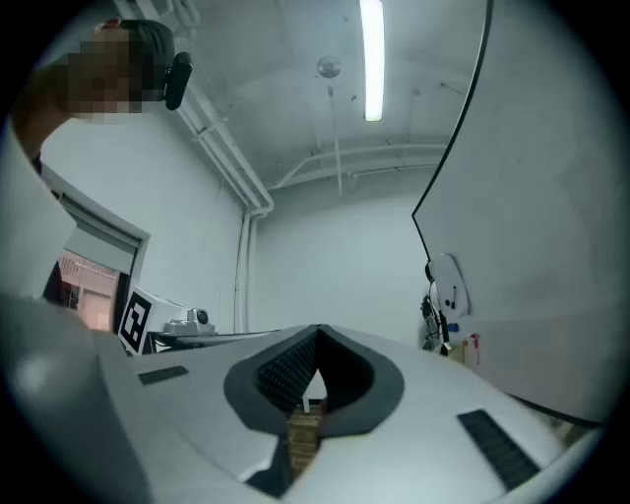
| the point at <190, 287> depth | 3.6 feet |
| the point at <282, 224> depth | 8.0 feet |
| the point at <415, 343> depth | 4.8 feet |
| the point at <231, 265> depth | 5.6 feet |
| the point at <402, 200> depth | 7.3 feet |
